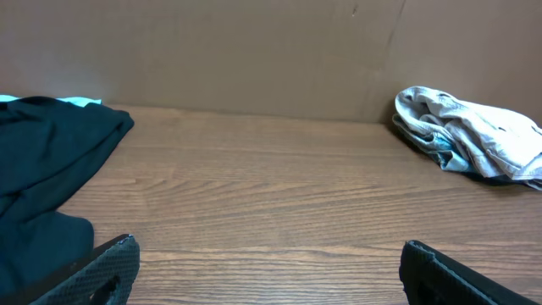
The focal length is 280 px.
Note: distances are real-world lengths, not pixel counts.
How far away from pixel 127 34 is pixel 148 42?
0.04m

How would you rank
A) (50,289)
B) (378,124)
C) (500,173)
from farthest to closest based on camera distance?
1. (378,124)
2. (500,173)
3. (50,289)

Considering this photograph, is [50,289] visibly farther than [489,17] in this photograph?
No

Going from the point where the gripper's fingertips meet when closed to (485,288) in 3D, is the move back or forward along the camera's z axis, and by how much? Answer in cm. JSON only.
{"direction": "back", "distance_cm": 3.4}

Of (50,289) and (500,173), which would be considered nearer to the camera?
(50,289)

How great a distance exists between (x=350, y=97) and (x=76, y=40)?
55.5cm

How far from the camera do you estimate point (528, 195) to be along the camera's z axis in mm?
491

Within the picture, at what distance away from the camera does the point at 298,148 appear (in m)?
0.52

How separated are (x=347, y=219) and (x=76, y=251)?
305 millimetres

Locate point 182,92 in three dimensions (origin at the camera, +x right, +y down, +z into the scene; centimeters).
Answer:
(-18.6, -12.6, 57.0)

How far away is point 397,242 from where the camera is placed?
34.3 centimetres

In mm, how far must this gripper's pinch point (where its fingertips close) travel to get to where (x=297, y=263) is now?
220

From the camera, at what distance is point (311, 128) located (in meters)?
0.60

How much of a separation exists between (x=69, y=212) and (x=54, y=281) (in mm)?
307

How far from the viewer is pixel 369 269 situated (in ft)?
0.99

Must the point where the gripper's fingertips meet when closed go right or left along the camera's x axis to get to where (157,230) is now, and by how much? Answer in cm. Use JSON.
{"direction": "left", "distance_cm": 12.6}

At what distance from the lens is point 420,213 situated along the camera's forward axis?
0.40 m

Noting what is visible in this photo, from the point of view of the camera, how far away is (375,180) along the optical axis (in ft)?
1.50

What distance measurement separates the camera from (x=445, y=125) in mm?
538

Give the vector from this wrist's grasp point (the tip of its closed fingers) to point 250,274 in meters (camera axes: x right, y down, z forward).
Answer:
(-0.021, 0.087, 0.180)

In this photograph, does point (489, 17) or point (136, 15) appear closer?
point (136, 15)

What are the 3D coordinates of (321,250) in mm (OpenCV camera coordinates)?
(57, 111, 316)

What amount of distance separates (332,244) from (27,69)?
0.61m

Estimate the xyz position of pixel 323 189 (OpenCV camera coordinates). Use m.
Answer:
(0.077, 0.054, 0.417)

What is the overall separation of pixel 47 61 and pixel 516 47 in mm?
986

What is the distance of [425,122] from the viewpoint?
0.56 metres

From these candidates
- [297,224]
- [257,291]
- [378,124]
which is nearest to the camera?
[257,291]
